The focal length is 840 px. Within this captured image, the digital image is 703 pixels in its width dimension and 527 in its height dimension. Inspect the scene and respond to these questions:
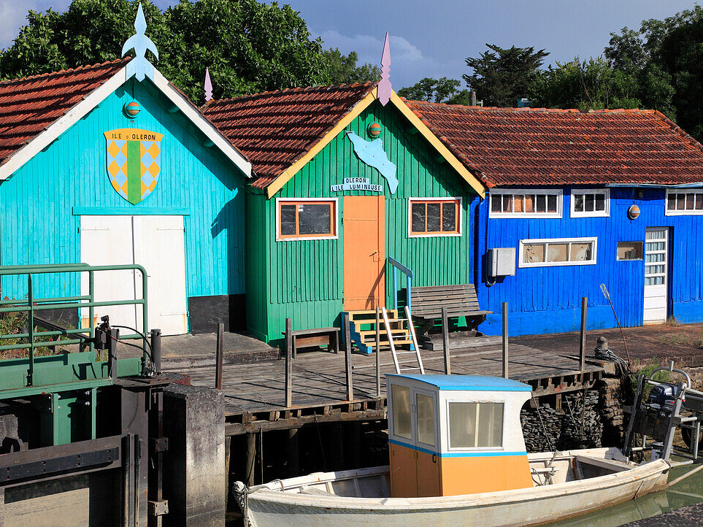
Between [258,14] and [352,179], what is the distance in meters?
18.3

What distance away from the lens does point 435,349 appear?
1713 cm

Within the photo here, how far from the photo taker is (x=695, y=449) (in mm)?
14852

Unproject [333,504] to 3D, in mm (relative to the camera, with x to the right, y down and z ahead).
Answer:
(-237, 3138, 10975)

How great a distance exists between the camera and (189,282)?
16191mm

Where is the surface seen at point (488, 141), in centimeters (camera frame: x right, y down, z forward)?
(330, -294, 2044)

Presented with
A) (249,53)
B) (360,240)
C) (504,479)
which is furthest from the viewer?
(249,53)

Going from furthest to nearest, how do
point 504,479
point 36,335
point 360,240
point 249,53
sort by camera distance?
1. point 249,53
2. point 360,240
3. point 504,479
4. point 36,335

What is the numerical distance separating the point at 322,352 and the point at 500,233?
5114 mm

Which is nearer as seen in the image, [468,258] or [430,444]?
[430,444]

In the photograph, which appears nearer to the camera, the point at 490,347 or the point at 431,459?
the point at 431,459

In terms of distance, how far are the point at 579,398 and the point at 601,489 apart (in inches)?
108

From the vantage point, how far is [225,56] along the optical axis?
3317 centimetres

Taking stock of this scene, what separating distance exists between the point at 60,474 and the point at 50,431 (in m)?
0.54

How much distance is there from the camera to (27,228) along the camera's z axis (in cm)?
1461

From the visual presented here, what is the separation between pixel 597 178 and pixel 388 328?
8.60 m

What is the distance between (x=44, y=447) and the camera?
9.16m

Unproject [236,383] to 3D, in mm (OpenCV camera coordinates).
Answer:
(-1868, 1957, 13741)

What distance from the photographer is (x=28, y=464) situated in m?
8.99

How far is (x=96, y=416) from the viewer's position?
10144 mm

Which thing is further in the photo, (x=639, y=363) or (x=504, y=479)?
(x=639, y=363)

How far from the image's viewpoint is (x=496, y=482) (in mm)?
11847

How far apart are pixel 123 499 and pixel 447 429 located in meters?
4.30
